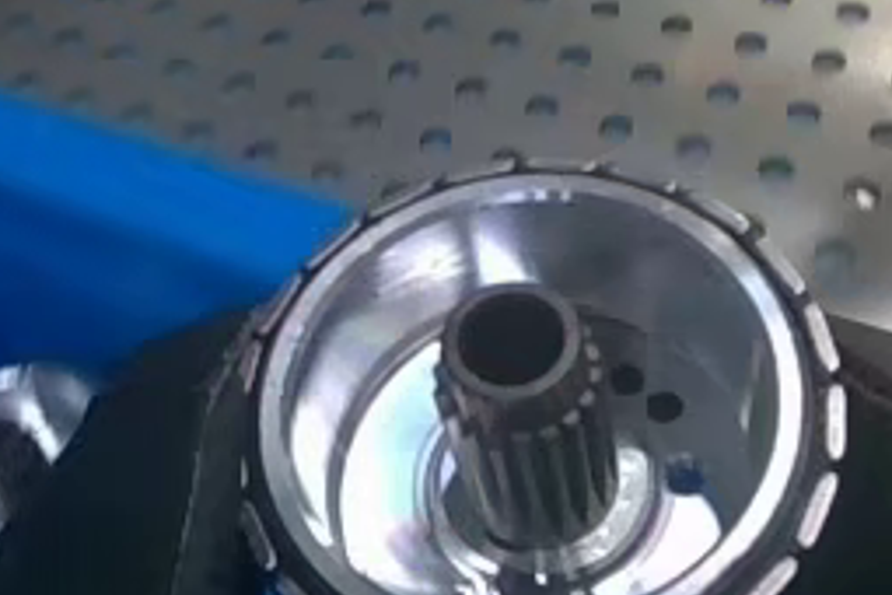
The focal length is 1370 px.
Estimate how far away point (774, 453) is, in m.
0.080
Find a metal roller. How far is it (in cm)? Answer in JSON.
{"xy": [550, 400], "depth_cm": 7.7}
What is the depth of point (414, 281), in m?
0.096
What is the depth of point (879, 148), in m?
0.240
